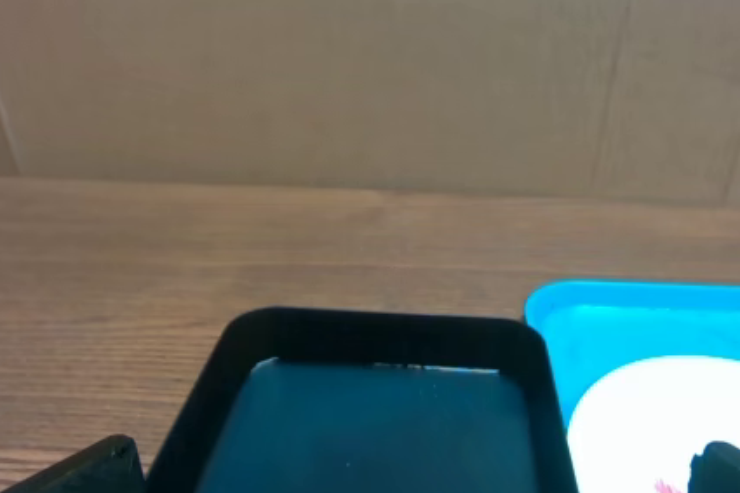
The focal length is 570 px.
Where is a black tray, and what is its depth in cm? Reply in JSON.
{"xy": [368, 427], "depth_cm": 32.1}
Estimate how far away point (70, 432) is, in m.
0.313
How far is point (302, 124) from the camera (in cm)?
59.6
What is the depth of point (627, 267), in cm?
48.8
